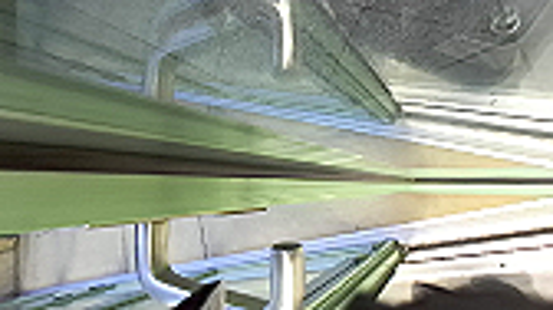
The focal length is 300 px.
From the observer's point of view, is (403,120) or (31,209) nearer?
(31,209)

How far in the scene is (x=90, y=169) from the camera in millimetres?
150

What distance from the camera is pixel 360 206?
3.677 ft

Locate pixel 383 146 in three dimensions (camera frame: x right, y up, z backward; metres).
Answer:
(0.394, 0.030, -1.090)

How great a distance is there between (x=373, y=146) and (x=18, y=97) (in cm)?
109.1

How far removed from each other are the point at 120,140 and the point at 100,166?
1.8 centimetres

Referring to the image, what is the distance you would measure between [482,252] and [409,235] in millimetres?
205

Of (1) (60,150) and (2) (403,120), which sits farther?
(2) (403,120)

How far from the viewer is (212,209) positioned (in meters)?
0.21

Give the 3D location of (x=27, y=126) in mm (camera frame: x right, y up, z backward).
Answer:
(-109, 12, -131)

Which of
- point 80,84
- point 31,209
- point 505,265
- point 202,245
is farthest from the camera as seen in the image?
point 202,245

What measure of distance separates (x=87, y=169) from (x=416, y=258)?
1044 mm

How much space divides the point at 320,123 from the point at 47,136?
106.0 cm

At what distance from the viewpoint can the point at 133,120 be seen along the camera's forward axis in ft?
0.57

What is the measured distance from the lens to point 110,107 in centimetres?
16.7

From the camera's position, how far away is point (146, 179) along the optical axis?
0.17m

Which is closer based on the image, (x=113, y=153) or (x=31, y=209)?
(x=31, y=209)

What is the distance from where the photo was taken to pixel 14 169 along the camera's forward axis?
11.9cm

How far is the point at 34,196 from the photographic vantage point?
126 millimetres

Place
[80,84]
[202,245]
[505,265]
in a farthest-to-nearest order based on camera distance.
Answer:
[202,245]
[505,265]
[80,84]

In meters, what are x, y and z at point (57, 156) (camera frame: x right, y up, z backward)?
(-0.105, -0.001, -0.144)

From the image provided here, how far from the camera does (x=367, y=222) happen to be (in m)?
1.12

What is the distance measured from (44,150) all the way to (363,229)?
1.10m
